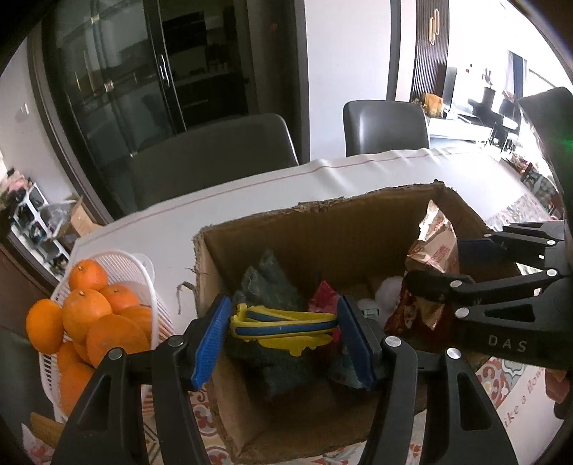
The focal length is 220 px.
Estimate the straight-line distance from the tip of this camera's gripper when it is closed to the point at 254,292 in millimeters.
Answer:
23

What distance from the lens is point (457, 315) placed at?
0.236 feet

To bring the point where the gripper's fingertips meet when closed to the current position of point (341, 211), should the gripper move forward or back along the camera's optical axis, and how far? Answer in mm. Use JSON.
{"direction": "forward", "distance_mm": 32}

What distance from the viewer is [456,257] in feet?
0.417

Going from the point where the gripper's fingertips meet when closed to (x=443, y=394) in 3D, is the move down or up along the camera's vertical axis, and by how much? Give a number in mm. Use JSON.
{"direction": "down", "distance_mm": 16}

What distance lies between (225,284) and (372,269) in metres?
0.170

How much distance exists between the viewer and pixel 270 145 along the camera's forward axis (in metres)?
0.435

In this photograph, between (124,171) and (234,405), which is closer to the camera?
(234,405)

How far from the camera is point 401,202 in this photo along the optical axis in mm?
171

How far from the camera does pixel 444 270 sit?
0.119 m

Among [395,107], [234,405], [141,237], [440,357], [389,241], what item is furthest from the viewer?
[395,107]

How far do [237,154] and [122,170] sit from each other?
119.6cm

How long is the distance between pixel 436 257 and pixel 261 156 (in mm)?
402

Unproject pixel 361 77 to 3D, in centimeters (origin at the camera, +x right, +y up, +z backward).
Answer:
(48.3, 103.7, -101.9)

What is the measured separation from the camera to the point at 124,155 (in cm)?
102.6

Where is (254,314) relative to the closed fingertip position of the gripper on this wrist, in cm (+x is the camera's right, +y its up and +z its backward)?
(-1.6, -0.4, 1.5)

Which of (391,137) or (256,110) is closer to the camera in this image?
(391,137)

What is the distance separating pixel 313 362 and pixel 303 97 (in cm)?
129.9

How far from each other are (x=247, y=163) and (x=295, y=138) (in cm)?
107.4

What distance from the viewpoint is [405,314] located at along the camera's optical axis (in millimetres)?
161

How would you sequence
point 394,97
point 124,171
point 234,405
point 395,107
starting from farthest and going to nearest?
point 394,97
point 124,171
point 395,107
point 234,405

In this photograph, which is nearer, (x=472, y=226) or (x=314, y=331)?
(x=314, y=331)

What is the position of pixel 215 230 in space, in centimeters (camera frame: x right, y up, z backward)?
(-4.7, 0.9, -14.7)

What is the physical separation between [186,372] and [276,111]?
154.2cm

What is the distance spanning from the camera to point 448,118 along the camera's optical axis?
181.4 cm

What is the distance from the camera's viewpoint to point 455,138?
6.525 ft

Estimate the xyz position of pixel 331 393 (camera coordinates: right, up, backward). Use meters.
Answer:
(0.050, -0.157, -0.186)
